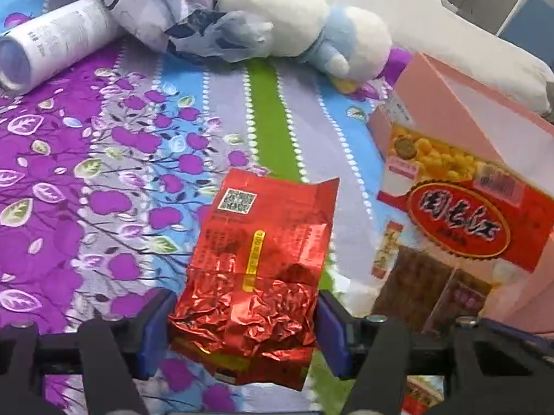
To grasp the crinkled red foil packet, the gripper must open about 5 cm.
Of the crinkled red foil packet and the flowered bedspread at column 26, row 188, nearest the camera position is the crinkled red foil packet.
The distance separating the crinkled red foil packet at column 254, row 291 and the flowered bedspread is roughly 18 cm.
